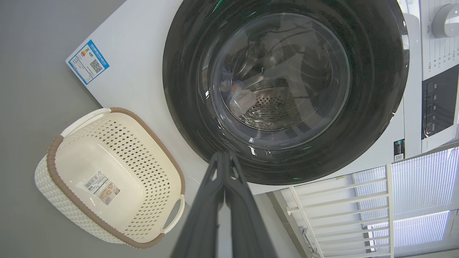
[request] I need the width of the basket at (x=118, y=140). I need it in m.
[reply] 0.276 meters
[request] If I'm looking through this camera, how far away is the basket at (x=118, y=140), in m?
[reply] 0.439 meters
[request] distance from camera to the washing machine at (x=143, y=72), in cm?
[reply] 37.3 centimeters
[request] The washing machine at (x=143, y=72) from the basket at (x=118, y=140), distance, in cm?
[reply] 19.2 centimeters
